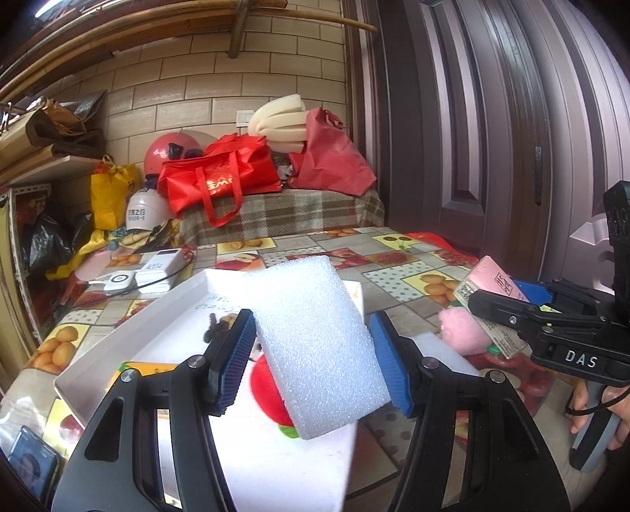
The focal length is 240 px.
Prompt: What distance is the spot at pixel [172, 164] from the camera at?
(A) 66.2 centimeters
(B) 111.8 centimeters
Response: A

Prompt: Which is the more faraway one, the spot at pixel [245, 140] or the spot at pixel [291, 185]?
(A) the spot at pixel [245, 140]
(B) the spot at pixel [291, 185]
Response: B

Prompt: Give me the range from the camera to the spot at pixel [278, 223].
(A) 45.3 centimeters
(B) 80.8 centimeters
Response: B

